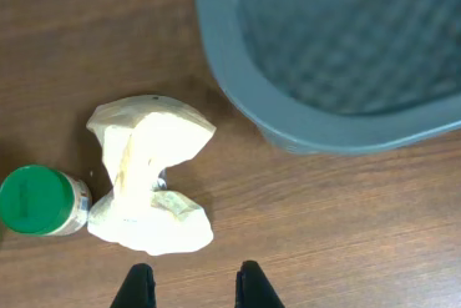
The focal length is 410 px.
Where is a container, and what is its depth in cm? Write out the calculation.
Position in the image: (44, 197)
Endpoints: (44, 167), (44, 235)
Size in pixels = 235 - 167 = 68 px
Physical size ≈ 6.3 cm
Distance from the camera = focal length · physical size / size in pixels = 410 · 6.3 / 68 = 38.0 cm
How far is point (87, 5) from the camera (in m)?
0.52
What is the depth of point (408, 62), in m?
0.46
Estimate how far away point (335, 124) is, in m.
0.19
